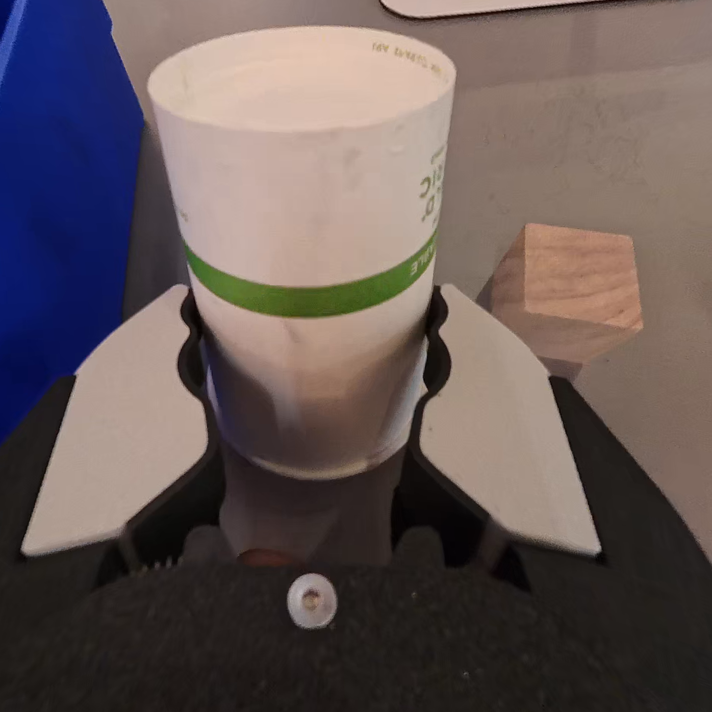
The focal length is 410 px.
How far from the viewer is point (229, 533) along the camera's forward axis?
0.160 metres

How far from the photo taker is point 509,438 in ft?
0.259

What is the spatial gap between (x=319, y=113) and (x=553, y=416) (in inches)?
2.78

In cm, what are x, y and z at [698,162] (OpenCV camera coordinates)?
(17.5, -10.2, 22.2)

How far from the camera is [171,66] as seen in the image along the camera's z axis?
0.254 ft

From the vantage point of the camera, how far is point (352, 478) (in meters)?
0.168

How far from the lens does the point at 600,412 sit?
0.179 meters

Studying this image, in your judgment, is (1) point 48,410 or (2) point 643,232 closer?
(1) point 48,410

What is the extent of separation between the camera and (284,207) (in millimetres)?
72

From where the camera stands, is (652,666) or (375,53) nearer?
(652,666)

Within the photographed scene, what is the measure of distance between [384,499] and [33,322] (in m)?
0.134

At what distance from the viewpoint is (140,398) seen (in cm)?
8.0

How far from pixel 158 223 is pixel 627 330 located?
213 mm

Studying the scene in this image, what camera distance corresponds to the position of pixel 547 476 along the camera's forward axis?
7.4cm

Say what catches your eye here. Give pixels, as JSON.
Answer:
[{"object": "green band", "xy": [307, 301]}]

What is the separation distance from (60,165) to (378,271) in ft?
0.411

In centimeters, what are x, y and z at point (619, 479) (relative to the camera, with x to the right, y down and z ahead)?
(4.2, 2.0, 7.4)
